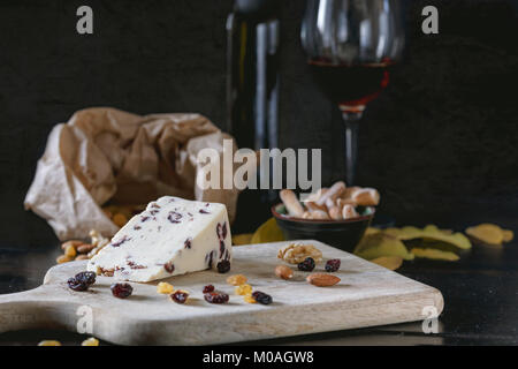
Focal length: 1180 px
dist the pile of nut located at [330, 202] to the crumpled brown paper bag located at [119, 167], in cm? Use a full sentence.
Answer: Between the pile of nut located at [330, 202] and the crumpled brown paper bag located at [119, 167], the distance is 21.6 cm.
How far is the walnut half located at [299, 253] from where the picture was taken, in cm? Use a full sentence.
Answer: From where the picture was taken, the walnut half located at [299, 253] is about 90.2 cm away.
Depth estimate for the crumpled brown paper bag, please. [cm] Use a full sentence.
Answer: From the viewpoint of this photo, the crumpled brown paper bag is 109.6 cm away.
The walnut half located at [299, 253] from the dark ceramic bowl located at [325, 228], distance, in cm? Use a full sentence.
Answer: The real-world distance between the walnut half located at [299, 253] and the dark ceramic bowl located at [325, 228] is approximately 6.3 cm.
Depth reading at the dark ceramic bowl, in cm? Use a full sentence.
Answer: The dark ceramic bowl sits 95.8 cm from the camera.
